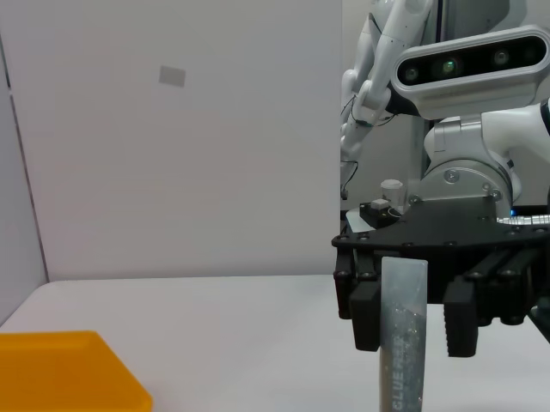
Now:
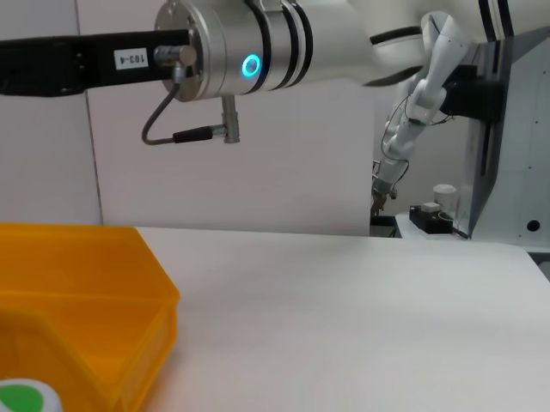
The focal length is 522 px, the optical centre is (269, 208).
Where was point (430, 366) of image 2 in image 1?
out of view
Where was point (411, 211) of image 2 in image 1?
[361, 209]
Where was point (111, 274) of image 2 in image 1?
[71, 385]
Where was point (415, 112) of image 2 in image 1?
[362, 113]
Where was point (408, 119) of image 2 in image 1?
[355, 121]
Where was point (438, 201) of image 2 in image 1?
[386, 196]
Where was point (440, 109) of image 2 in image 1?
[386, 109]
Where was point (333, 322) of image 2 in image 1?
[322, 395]
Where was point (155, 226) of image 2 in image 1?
[109, 277]
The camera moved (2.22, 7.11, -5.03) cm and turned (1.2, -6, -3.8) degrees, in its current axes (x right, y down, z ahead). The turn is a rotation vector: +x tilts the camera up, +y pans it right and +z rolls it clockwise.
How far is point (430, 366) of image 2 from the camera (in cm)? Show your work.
Same point in image 1: out of view, so can't triangulate
Depth ~ 44.6 cm
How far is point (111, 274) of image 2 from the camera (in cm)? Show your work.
Same point in image 1: (71, 385)
Lens distortion: small
With the camera's turn undone = (71, 385) rotated by (-1.2, 6, 3.8) degrees = (119, 380)
Shift in y = 380 - 274 = 106 px
Pixels from centre = 380 - 208 = 172 px
Depth = (focal length * move down - pixels from centre * move ahead) / shift = (522 * 7.11 - 172 * (-5.03)) / 106 = (3711.42 - (-865.16)) / 106 = 4576.58 / 106 = 43.2 cm
